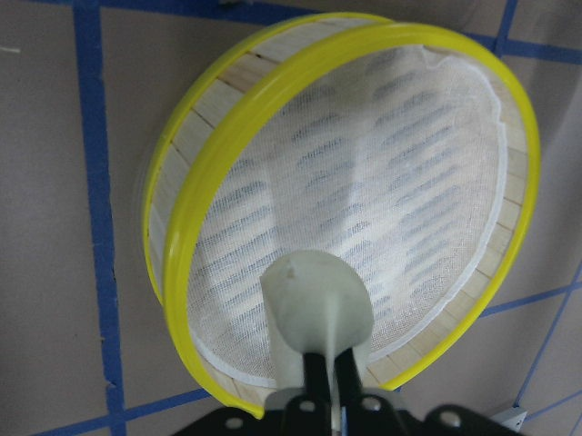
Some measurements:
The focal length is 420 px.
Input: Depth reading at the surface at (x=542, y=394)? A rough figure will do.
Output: 59 cm
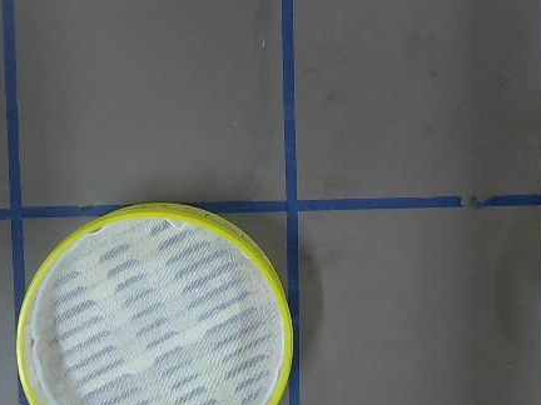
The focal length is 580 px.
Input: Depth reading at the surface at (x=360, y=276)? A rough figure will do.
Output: 53 cm
